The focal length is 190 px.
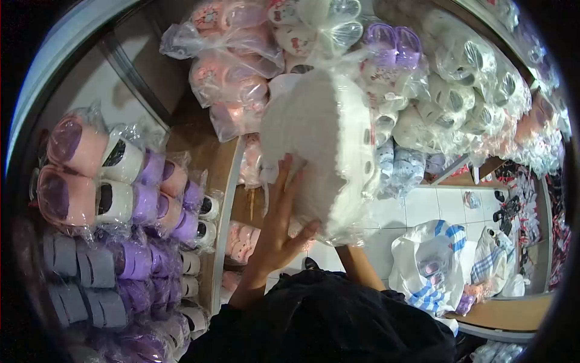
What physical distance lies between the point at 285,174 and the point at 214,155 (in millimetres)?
546

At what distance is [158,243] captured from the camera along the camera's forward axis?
37.0cm

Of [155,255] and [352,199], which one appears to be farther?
[155,255]

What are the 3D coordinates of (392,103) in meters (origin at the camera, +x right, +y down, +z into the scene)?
(0.306, -0.241, 0.466)

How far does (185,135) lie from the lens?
0.76 meters

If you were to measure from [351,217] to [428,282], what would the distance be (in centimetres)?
97.4

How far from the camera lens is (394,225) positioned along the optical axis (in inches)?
52.23

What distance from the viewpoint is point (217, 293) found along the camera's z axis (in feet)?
1.75

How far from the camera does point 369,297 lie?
220mm

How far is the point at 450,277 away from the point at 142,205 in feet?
4.95

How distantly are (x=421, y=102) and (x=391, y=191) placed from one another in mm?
889

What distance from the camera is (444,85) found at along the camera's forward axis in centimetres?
34.3

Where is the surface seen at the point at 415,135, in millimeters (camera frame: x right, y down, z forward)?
(473, -185, 578)

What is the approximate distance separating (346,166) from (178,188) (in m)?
0.42

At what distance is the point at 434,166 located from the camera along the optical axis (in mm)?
1184

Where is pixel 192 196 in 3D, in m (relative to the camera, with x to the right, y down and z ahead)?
(-0.283, 0.038, 0.480)

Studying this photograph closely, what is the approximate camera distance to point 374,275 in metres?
0.31

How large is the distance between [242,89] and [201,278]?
1.981 feet

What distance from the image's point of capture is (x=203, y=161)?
676mm
